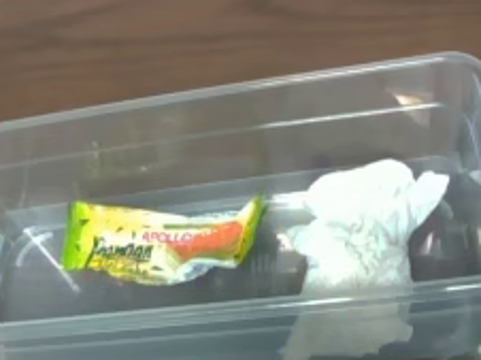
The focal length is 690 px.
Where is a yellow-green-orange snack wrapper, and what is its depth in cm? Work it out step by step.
Position in the image: (154, 248)
Endpoints: (64, 245), (251, 239)
Span in pixels = √((251 - 64)² + (245 - 239)²) = 187 px
Real span ≈ 12.0 cm
Distance from the camera = focal length · real span / span in pixels = 690 · 12.0 / 187 = 44.3 cm
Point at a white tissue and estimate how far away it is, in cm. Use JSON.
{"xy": [371, 203], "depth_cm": 38.9}
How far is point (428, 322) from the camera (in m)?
0.31
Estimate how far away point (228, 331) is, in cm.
32.4
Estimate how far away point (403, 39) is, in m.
0.50
